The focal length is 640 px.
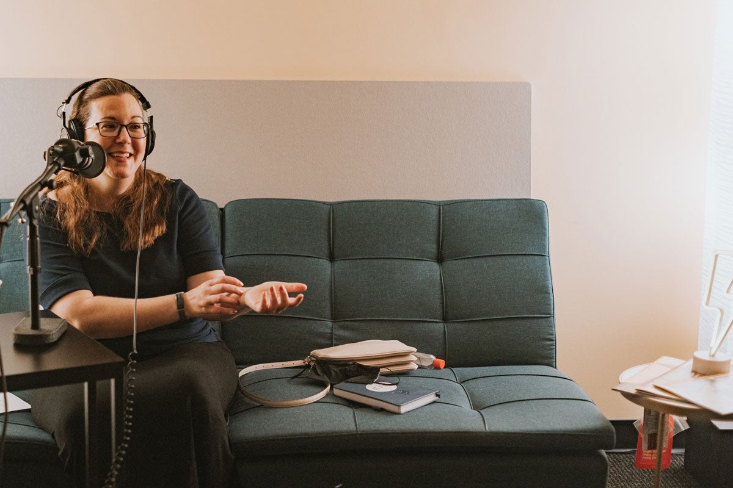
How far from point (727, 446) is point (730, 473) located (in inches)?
3.1

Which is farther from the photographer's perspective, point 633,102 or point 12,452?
point 633,102

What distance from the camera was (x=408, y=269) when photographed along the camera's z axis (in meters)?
2.13

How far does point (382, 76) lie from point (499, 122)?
48 cm

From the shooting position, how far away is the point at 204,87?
2.35 metres

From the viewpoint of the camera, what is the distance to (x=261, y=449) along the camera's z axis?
5.12 ft

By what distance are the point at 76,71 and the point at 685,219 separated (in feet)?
7.75

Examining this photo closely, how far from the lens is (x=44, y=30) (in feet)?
7.61

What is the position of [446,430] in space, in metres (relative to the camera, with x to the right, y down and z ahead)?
(0.20, 0.46, 1.58)

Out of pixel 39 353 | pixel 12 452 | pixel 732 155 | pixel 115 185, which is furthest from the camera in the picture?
pixel 732 155

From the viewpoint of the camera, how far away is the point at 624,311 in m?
2.51

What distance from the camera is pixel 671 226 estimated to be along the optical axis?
2496mm

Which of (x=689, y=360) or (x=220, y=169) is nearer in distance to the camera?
(x=689, y=360)

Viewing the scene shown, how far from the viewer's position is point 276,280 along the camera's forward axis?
6.95 ft

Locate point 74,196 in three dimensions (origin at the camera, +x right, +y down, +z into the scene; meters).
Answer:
(-0.79, -0.13, 1.75)

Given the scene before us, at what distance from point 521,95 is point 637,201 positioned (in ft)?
2.02

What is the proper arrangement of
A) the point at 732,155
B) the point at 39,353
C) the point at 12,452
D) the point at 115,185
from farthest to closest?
the point at 732,155 > the point at 115,185 > the point at 12,452 > the point at 39,353

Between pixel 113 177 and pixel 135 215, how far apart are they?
0.12 m

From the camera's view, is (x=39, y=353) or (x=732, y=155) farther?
(x=732, y=155)

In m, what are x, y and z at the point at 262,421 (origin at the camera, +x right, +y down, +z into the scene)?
(-0.26, 0.45, 1.62)

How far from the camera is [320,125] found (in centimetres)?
240

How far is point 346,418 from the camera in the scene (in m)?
1.63

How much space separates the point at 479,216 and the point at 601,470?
0.89m
